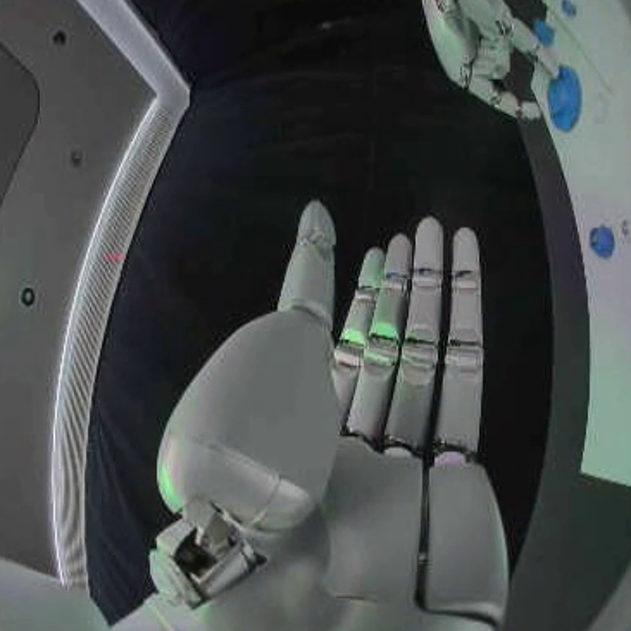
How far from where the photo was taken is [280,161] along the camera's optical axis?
84.9cm

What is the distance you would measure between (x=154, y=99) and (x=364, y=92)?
1594 millimetres

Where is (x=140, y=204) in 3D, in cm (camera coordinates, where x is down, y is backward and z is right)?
(-61.8, -126.7, -123.0)

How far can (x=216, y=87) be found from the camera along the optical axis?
125.1 cm

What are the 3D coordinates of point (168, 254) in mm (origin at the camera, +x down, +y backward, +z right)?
(-242, -1007, -744)

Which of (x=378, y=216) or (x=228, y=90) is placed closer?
(x=378, y=216)

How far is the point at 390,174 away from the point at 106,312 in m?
1.793

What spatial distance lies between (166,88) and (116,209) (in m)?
0.857

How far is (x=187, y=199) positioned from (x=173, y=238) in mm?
190

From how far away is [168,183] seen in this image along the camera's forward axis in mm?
1176

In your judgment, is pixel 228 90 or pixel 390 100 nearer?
pixel 390 100

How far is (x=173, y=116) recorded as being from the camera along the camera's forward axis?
4.297 ft

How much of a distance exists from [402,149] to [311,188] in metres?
0.340

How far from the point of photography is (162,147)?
4.293 ft

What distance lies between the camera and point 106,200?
3.698 ft

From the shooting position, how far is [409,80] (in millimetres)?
707

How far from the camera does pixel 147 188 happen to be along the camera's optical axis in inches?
50.61

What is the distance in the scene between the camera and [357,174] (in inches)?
28.19

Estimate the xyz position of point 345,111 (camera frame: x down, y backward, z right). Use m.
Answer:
(-0.654, -0.787, 0.133)

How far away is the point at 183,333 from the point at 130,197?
1.095m

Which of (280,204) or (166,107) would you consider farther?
(166,107)
